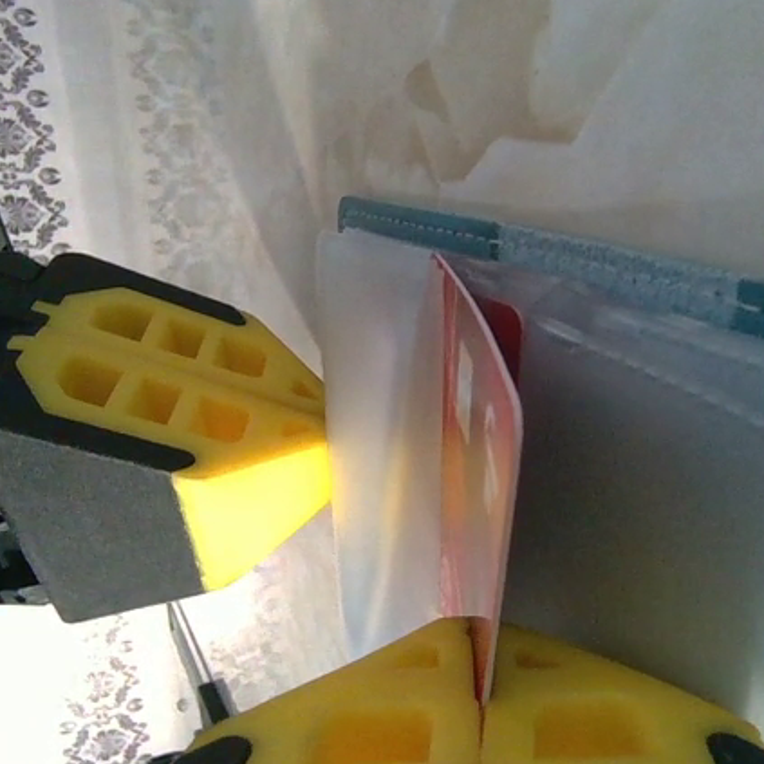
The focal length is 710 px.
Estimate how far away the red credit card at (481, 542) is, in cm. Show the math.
Physical span ≈ 4.3 cm
Edges: (477, 305), (485, 702)
Span in pixels = √((485 - 477)² + (702 - 305)²) = 397 px
Depth = focal length × physical span / span in pixels = 710 × 4.3 / 397 = 7.7 cm
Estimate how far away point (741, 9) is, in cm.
6.4
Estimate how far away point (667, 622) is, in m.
0.080
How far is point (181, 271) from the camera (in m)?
0.338
